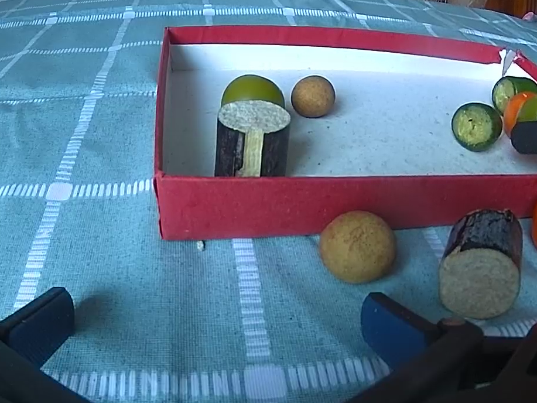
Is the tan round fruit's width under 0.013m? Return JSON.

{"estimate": false}

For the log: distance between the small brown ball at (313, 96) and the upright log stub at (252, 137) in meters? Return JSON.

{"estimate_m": 0.08}

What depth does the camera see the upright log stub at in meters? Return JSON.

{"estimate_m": 0.18}

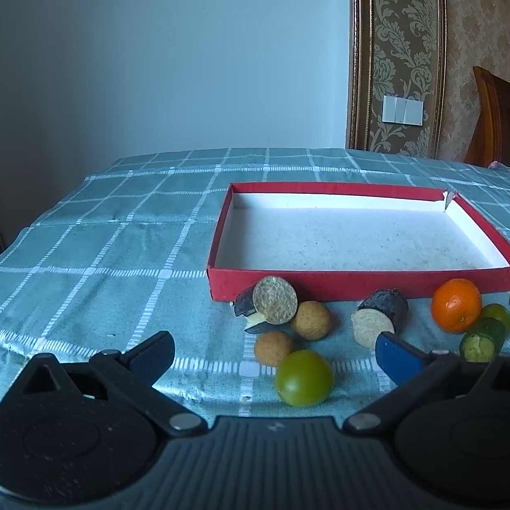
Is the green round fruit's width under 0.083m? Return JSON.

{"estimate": true}

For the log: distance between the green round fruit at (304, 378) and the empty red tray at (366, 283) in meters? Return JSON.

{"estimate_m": 0.10}

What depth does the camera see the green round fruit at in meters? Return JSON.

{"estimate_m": 0.16}

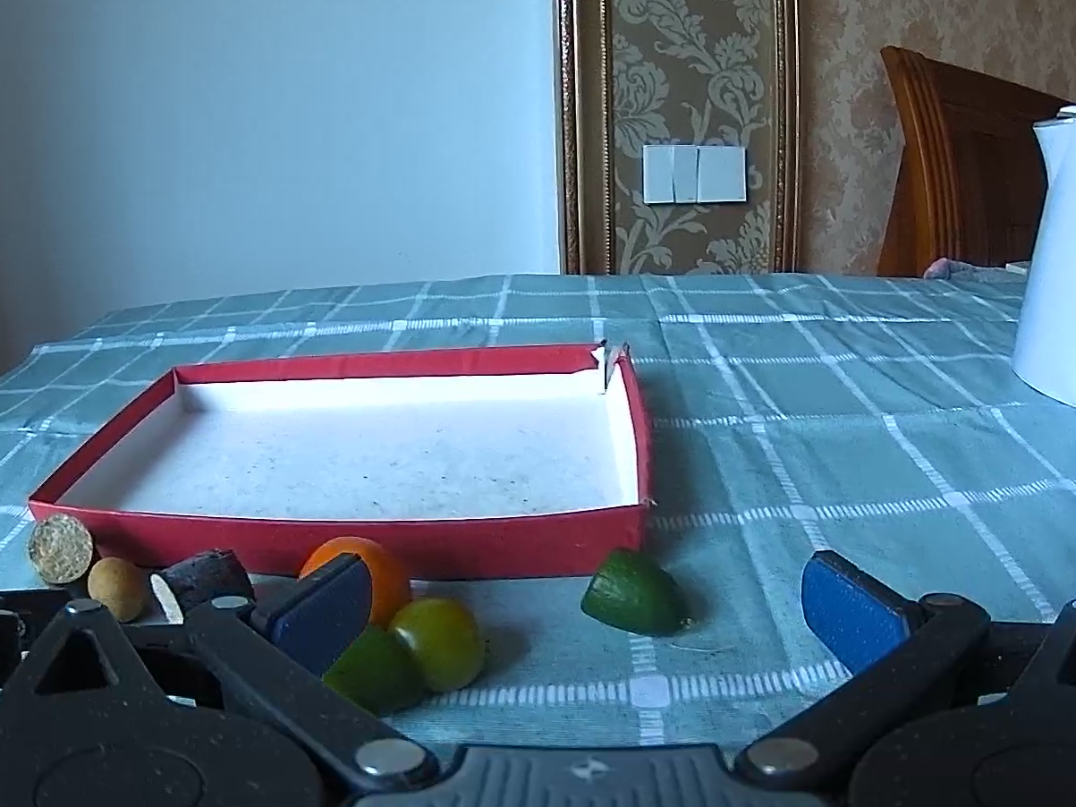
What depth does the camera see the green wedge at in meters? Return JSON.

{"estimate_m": 0.23}

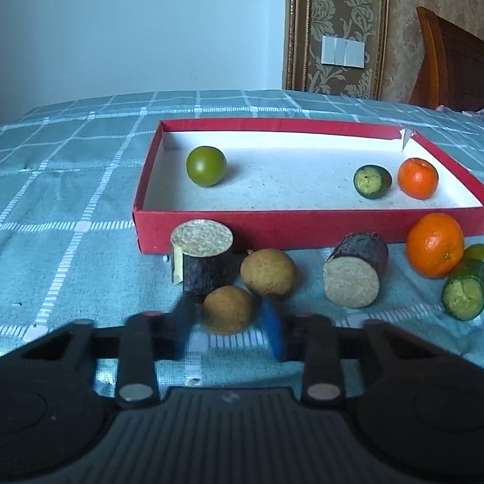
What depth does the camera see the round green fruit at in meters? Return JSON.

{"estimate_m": 0.26}

